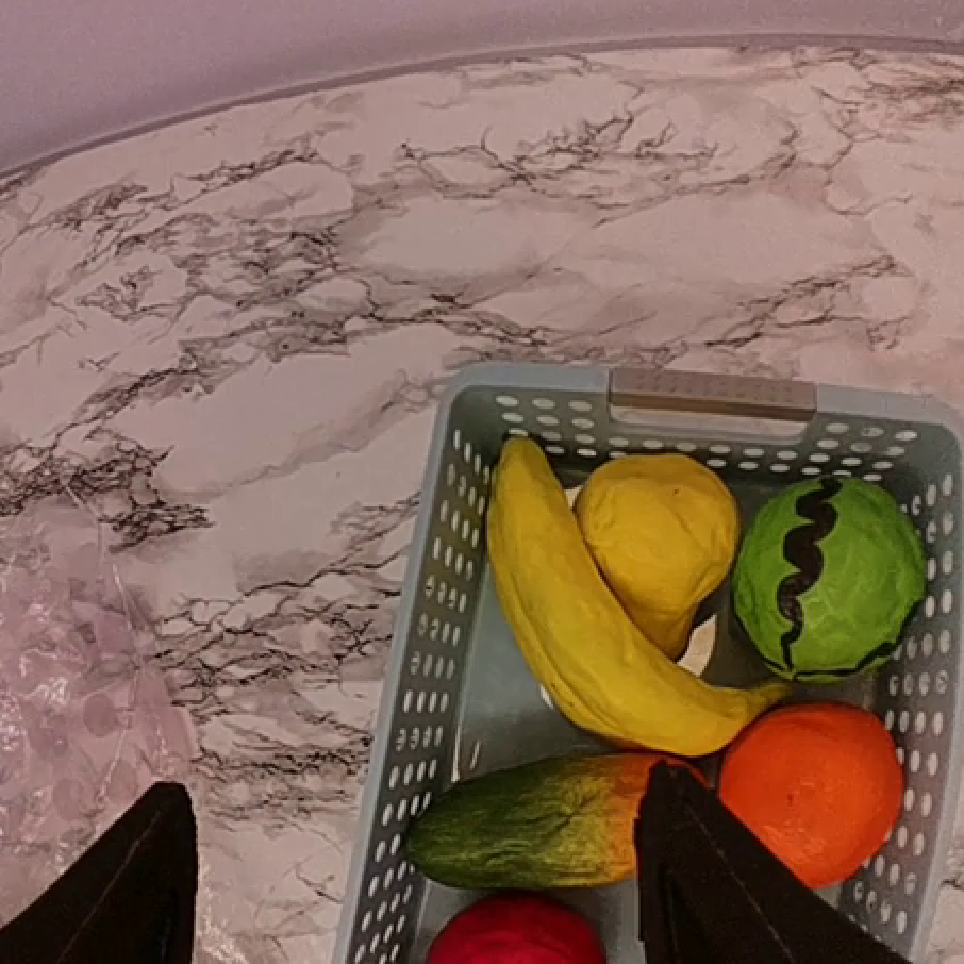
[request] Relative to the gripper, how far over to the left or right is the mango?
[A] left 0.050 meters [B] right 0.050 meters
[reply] [B] right 0.050 meters
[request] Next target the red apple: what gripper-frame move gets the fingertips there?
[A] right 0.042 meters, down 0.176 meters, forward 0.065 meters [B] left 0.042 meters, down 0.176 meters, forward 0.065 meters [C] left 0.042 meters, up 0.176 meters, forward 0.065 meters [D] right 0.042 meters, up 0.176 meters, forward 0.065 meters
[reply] [A] right 0.042 meters, down 0.176 meters, forward 0.065 meters
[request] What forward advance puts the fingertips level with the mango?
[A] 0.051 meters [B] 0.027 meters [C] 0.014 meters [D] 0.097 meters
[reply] [D] 0.097 meters
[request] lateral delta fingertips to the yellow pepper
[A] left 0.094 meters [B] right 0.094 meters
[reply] [B] right 0.094 meters
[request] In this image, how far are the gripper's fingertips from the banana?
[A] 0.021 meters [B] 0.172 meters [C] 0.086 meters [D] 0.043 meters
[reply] [B] 0.172 meters
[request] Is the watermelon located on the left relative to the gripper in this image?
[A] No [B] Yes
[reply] [A] No
